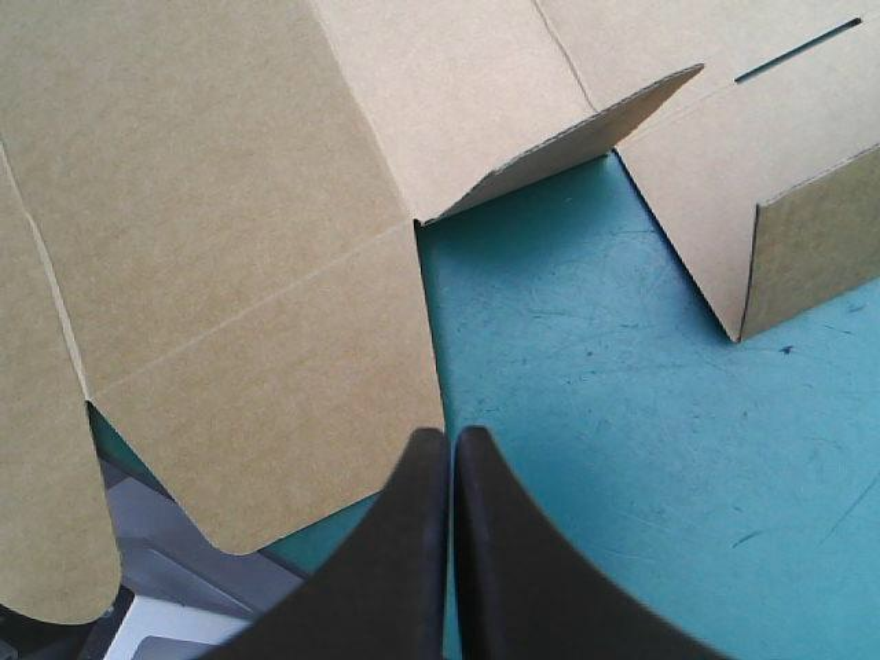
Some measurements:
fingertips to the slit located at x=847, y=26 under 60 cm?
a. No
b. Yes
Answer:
b. Yes
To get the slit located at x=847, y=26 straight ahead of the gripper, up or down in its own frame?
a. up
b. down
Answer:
a. up
